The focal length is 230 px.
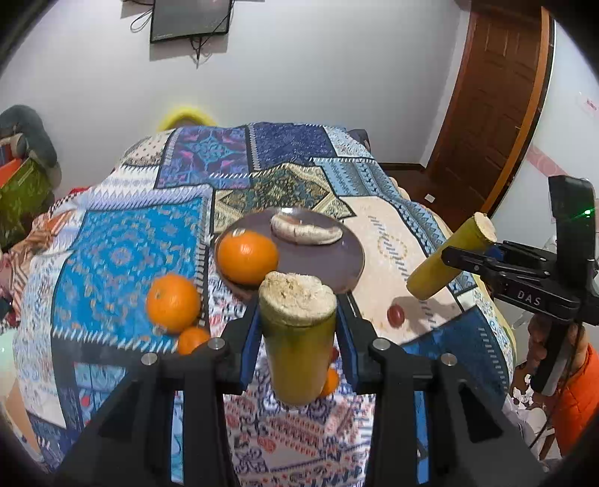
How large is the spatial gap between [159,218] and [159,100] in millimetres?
1027

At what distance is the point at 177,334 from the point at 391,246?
0.32 meters

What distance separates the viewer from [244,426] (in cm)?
15.2

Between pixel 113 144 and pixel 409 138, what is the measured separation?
223.1 centimetres

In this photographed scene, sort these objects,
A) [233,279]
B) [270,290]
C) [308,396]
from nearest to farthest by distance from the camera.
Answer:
[270,290] < [308,396] < [233,279]

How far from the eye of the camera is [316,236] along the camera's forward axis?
1.032 ft

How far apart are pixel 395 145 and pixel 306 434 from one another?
2.05m

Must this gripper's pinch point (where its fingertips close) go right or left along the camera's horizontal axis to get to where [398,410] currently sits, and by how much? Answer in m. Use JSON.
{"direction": "right", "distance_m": 0.027}

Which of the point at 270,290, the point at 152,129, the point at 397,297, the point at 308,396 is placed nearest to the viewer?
the point at 270,290

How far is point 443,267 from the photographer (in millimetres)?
190

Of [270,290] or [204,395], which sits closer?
[204,395]

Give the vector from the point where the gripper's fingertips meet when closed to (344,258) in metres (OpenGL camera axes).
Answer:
(0.058, 0.013, -0.170)

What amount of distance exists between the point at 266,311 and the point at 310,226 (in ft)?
0.74

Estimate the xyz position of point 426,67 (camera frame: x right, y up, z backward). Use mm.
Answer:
(1008, 1399, -1241)

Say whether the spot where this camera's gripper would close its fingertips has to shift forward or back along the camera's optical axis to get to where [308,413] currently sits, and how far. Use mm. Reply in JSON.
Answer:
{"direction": "forward", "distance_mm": 38}

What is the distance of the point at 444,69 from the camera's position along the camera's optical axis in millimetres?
1286

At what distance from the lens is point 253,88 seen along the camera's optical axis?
105.1 cm

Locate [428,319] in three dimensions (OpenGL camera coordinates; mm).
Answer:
(168, -103, -258)

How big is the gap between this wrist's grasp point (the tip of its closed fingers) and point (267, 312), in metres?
0.03

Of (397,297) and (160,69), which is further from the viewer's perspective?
(160,69)

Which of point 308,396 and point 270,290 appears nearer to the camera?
point 270,290

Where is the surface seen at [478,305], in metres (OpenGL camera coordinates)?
(0.284, -0.102, -0.278)

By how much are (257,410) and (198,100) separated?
131.9 centimetres

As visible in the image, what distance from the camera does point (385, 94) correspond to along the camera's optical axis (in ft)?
4.42

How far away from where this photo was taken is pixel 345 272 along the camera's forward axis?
0.908 ft

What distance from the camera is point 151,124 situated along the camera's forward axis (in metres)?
0.94

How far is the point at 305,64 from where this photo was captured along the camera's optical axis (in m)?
1.04
